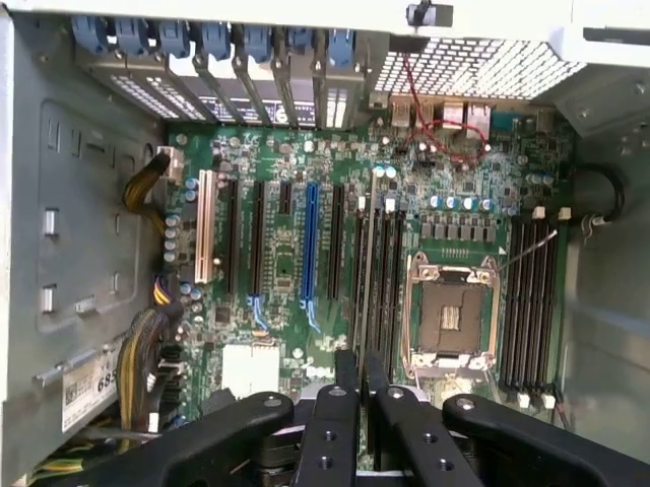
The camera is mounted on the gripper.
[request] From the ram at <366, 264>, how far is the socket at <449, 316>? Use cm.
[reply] 8.0 cm
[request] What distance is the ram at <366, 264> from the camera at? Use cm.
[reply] 31.2 cm
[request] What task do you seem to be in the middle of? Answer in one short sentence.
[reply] I seem to be working inside an open computer case, perhaps to assemble or service it.
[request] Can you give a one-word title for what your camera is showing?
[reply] Computer
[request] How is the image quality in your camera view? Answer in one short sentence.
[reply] The view is well lit, though the image is a little soft in fine detail.
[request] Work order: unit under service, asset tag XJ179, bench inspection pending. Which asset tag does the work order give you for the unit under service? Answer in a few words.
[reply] Asset tag XJ179
